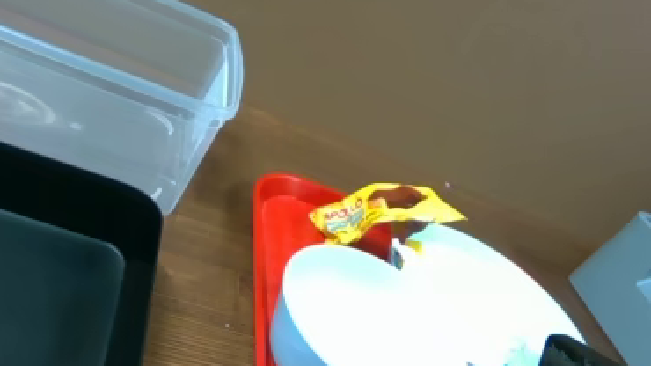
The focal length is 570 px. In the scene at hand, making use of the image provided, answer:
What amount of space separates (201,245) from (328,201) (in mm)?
150

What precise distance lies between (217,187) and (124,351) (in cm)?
19.9

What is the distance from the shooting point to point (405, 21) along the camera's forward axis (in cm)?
60.0

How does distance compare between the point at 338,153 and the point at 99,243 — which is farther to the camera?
the point at 338,153

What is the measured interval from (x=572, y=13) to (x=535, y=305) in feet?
1.015

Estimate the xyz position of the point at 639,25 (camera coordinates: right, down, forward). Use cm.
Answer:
(33.3, -16.9, 64.0)

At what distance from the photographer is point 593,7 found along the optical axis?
62.1 centimetres

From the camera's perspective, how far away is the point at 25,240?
12.06 inches

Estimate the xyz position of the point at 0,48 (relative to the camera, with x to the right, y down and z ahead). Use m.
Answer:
(-0.180, -0.075, 0.296)

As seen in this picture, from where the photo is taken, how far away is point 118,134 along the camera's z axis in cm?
34.0

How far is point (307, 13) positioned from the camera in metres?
0.578

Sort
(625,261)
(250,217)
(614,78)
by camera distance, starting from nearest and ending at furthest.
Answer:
(250,217) < (625,261) < (614,78)

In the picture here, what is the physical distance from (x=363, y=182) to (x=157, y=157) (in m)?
0.285

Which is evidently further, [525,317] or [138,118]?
[525,317]

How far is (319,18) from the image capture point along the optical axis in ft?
1.915

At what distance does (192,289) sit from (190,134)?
0.096 m

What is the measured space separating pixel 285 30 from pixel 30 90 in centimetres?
31.7

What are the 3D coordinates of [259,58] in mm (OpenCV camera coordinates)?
(-71, -132, 597)

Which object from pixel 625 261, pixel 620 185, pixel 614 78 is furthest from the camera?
pixel 620 185

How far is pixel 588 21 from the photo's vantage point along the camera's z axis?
2.063 feet

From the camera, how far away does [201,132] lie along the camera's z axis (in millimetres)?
347

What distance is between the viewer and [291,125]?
0.627 m

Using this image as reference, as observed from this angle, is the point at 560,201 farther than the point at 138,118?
Yes
